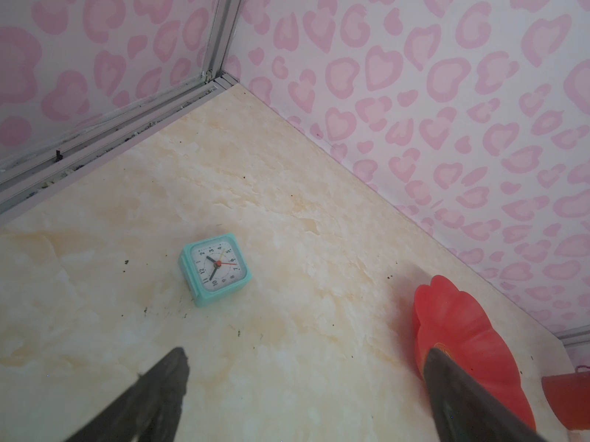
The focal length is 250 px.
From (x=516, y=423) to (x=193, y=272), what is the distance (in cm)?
25.4

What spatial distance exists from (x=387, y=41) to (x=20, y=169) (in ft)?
1.851

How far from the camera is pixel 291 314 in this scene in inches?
12.58

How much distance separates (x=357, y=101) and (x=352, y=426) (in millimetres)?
525

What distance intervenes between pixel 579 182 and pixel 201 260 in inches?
28.47

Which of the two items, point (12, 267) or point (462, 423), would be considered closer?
point (462, 423)

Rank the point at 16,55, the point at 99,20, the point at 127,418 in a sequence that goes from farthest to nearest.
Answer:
1. the point at 99,20
2. the point at 16,55
3. the point at 127,418

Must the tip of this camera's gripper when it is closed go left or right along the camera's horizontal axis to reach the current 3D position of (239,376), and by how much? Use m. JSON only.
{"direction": "left", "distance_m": 0.060}

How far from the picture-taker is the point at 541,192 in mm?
516

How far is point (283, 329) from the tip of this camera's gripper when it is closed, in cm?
22.3

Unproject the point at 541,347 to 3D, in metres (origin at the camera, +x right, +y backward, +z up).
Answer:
(0.636, -0.612, -0.305)

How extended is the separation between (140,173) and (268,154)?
8.46 inches

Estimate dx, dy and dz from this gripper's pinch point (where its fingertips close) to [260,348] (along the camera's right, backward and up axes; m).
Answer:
(-0.041, -0.186, -0.083)

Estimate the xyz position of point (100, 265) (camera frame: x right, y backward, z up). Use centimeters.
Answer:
(-18.8, -24.8, -4.0)

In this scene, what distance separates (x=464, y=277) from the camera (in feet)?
1.966

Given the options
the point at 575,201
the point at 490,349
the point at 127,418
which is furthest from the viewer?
the point at 575,201

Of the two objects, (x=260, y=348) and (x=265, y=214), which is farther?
(x=265, y=214)

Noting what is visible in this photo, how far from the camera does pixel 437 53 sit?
0.435 m

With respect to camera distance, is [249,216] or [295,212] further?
[295,212]

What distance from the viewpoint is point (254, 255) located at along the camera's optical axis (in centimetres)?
33.9

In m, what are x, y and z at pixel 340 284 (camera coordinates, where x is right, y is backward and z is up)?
(0.073, -0.387, -0.094)

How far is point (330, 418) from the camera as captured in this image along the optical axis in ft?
0.910

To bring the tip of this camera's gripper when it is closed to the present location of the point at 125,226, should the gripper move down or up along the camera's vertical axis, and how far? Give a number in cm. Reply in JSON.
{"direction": "up", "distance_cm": 4.5}

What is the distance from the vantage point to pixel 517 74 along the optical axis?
0.416 m

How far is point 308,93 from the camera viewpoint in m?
0.544

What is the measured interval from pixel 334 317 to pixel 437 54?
1.526ft

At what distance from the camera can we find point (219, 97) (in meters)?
0.481
